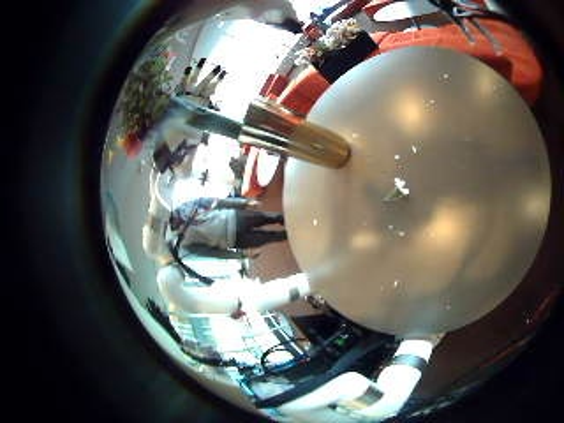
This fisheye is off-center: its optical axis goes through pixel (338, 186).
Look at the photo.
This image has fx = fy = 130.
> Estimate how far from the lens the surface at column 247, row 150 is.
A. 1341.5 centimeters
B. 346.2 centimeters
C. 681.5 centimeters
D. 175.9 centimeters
B.
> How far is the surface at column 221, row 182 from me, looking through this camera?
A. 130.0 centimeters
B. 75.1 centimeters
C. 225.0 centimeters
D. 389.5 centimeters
D.
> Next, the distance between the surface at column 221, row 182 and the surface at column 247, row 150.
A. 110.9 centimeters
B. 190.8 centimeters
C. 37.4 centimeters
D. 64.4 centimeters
B.
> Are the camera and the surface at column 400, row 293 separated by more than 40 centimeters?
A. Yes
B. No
B.
